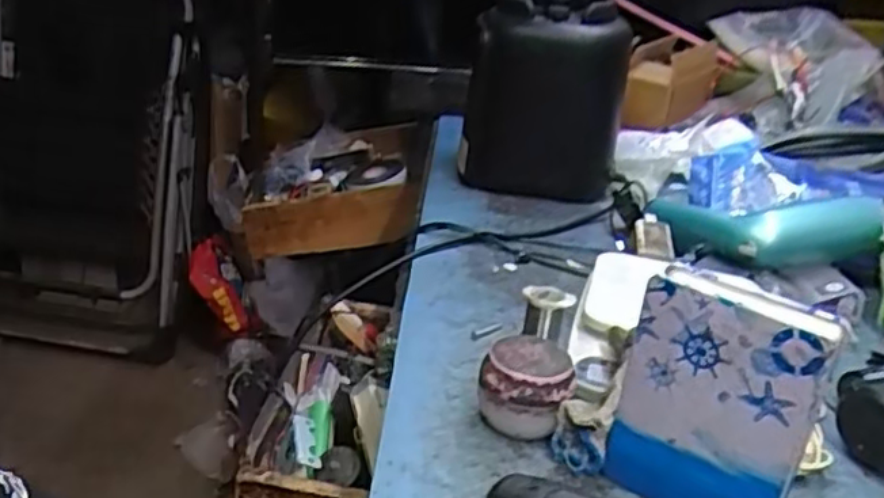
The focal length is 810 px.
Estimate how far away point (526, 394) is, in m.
0.53
